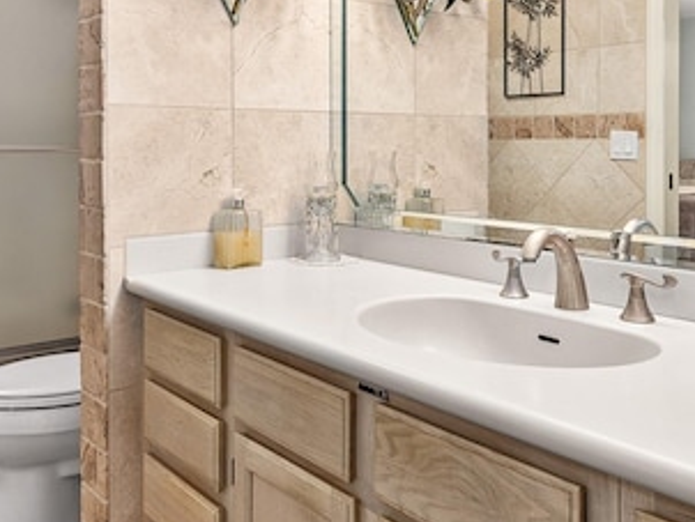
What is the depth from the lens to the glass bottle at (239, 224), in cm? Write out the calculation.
Opposite edges: (235, 189), (235, 269)
Physical size across the line of sight ~ 19.1 cm
Size in pixels = 269 - 189 = 80 px
Focal length ~ 760 px
Distance from the camera = focal length * physical size / size in pixels = 760 * 19.1 / 80 = 181.5 cm
